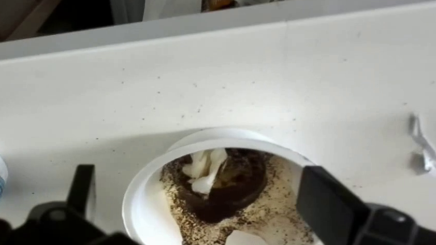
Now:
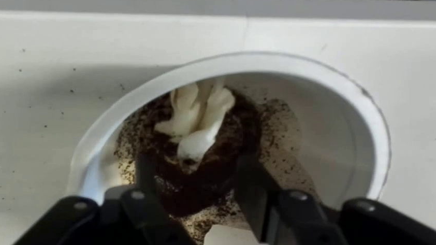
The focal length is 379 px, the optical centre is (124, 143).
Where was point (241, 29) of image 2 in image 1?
[282, 32]
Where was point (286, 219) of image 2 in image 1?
on the gripper
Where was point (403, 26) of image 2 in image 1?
[432, 8]
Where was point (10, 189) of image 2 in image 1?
[123, 167]
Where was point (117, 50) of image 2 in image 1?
[188, 61]
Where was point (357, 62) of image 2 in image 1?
[394, 43]
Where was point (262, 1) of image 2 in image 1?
[303, 5]
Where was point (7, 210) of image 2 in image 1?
[122, 182]
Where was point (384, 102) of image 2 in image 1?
[431, 72]
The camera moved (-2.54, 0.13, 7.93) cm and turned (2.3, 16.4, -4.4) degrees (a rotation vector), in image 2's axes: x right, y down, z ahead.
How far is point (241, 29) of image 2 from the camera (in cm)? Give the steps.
In image 1: (282, 32)
Lens distortion: small
Corrected for the turn = (282, 32) rotated by (-2.3, -16.4, 4.4) degrees = (171, 63)
Parallax in x = 171 - 241 = -70 px
Pixels from centre = 171 - 124 = 47 px
Depth = (focal length * move right - pixels from centre * move ahead) / parallax = (379 * (-2.54) - 47 * 7.93) / (-70) = (-962.66 - 372.71) / (-70) = -1335.37 / (-70) = 19.1 cm
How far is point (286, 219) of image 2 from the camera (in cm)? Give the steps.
In image 1: it moves with the camera, so can't triangulate
Estimated depth: about 11.2 cm
